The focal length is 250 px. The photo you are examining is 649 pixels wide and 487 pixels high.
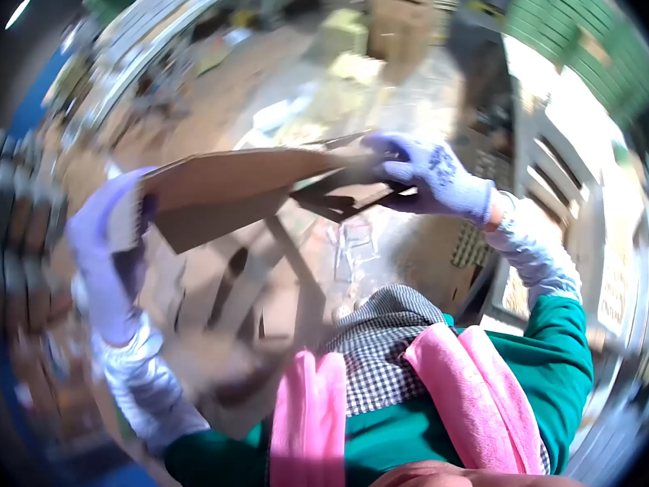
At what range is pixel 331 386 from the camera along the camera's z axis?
0.26 m

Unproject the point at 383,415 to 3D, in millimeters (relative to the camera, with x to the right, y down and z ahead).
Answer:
(65, 185, 220)

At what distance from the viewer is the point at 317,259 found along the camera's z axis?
4.853 feet

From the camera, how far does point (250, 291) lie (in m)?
1.29

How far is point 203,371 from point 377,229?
131.2cm

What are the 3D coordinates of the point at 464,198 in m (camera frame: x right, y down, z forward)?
(0.164, -0.051, 0.259)

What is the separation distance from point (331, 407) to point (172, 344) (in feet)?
4.48

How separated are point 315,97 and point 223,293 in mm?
1232

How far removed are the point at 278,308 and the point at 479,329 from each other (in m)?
1.24

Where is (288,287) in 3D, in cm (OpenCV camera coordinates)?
(-20.8, 25.2, 142.3)

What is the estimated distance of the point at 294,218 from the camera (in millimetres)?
975

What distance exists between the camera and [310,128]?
136.5 cm

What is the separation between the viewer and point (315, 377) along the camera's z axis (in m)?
0.27

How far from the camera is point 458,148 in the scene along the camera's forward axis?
4.878 ft

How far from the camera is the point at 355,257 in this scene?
1458 mm

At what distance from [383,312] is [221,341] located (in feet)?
2.96

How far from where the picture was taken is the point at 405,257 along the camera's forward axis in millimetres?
1466
